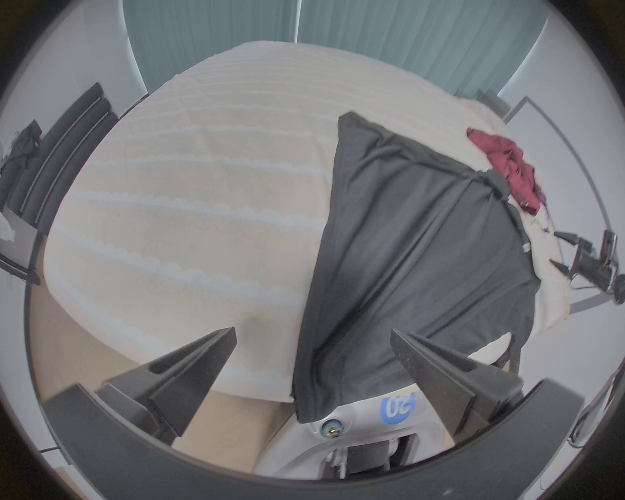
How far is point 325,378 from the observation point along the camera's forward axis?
0.129 m

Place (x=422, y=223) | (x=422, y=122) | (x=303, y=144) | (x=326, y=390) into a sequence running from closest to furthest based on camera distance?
(x=326, y=390) < (x=422, y=223) < (x=303, y=144) < (x=422, y=122)

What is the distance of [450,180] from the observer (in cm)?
24.8

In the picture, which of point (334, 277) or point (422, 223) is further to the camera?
point (422, 223)

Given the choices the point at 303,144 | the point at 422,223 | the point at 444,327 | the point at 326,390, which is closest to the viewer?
the point at 326,390

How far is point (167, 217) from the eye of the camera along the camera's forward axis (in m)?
0.160

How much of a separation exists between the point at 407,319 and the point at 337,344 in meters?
0.077

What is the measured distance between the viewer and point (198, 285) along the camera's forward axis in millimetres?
144

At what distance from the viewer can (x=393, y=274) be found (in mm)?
166

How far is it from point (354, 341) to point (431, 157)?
1.118ft

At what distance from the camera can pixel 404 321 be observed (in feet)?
0.491

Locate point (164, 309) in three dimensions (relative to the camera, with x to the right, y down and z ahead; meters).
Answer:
(-0.147, 0.060, 0.130)

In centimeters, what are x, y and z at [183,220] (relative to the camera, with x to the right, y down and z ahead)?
(-14.6, -3.3, 16.2)

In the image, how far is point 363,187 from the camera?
197 millimetres

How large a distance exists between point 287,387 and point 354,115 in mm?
402

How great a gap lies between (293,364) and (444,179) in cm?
36.6

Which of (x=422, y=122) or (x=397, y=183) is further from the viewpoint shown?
(x=422, y=122)

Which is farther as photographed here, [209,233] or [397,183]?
[397,183]

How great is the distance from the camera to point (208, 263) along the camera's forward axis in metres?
0.153

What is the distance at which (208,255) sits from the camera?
15.5 centimetres

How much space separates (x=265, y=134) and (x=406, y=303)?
0.969 ft

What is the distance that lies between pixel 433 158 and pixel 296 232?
307 millimetres

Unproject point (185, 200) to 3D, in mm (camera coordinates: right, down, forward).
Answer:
(-152, -60, 171)
